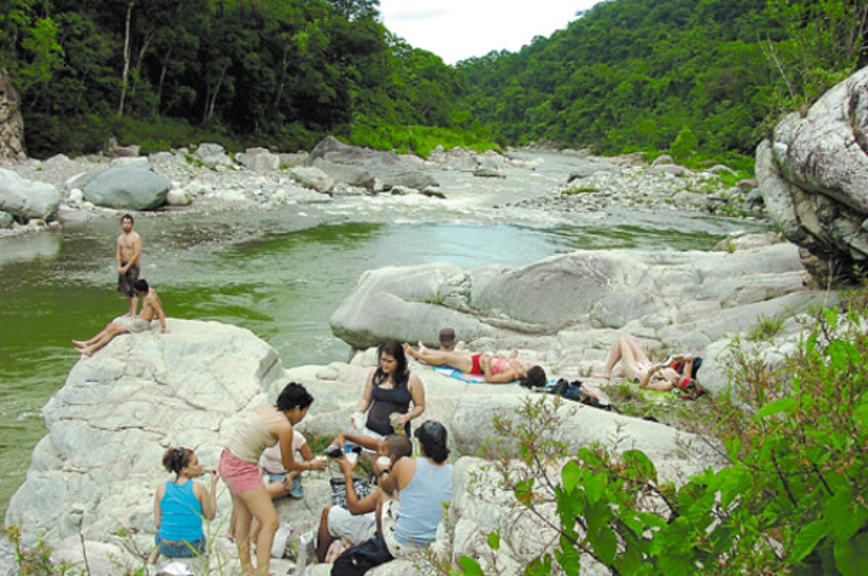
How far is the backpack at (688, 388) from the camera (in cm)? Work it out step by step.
Endpoints: (676, 392), (706, 392)
Actual size ≈ 31.2 cm
Apparent size = 706 - 676 = 30 px
Focal length ≈ 670 px
Distance = focal length * actual size / apparent size = 670 * 31.2 / 30 = 696.8 cm
